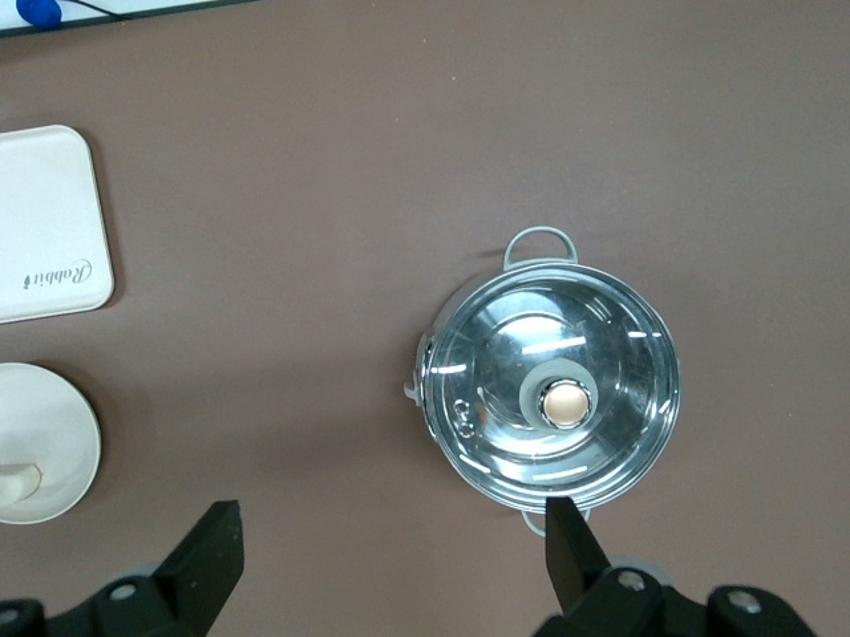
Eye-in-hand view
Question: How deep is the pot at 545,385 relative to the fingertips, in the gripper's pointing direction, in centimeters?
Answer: Approximately 28.1 centimeters

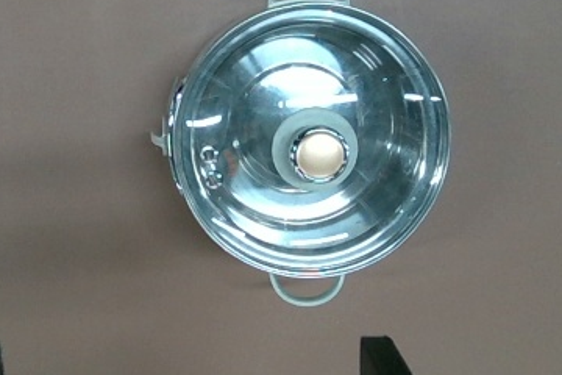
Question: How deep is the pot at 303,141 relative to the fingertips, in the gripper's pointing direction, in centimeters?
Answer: Approximately 31.2 centimeters

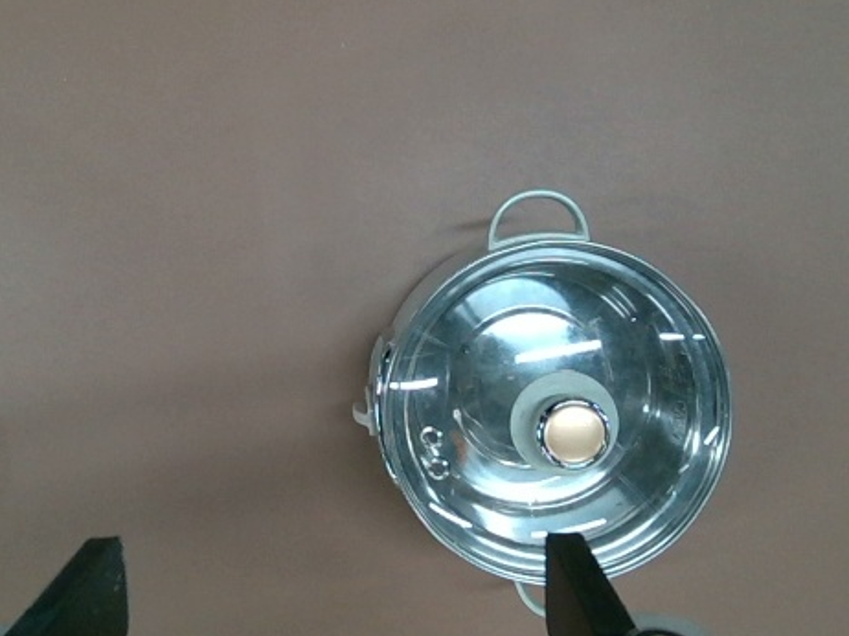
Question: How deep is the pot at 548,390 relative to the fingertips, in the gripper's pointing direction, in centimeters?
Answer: Approximately 29.0 centimeters

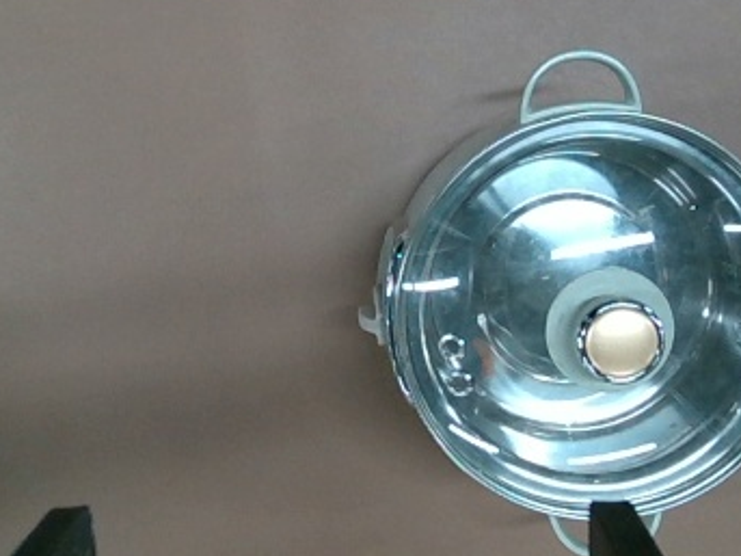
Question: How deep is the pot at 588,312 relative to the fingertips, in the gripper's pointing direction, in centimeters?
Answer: Approximately 28.1 centimeters

